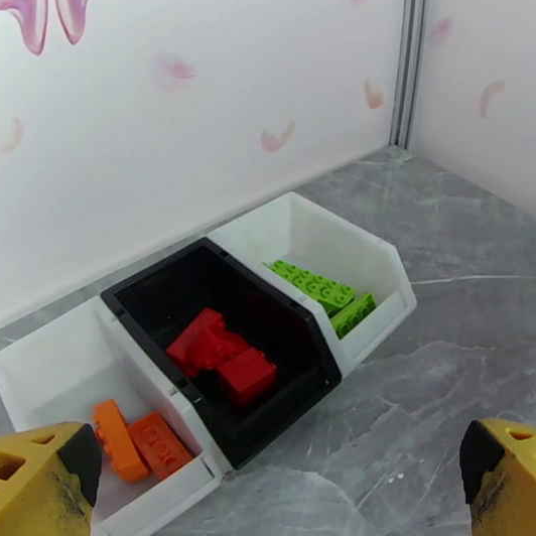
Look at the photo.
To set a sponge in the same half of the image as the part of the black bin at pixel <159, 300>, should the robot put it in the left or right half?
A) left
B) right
A

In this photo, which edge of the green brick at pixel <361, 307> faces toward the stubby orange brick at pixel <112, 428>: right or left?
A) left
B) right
A

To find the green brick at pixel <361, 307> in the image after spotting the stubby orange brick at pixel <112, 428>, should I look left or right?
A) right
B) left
A

